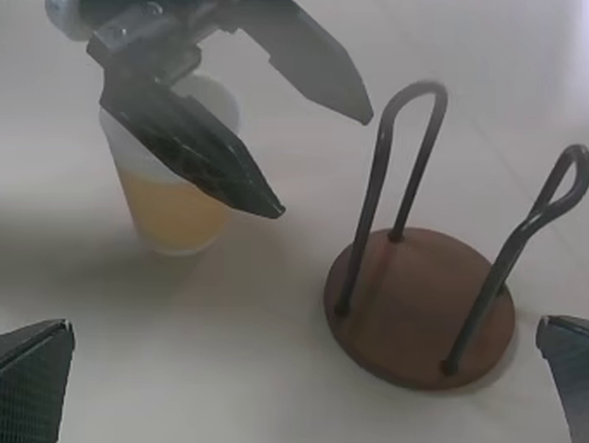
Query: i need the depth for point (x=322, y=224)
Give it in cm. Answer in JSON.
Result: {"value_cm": 41.2}
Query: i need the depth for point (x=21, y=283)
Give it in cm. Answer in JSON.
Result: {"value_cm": 37.2}
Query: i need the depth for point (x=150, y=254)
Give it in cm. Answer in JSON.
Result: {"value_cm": 39.0}
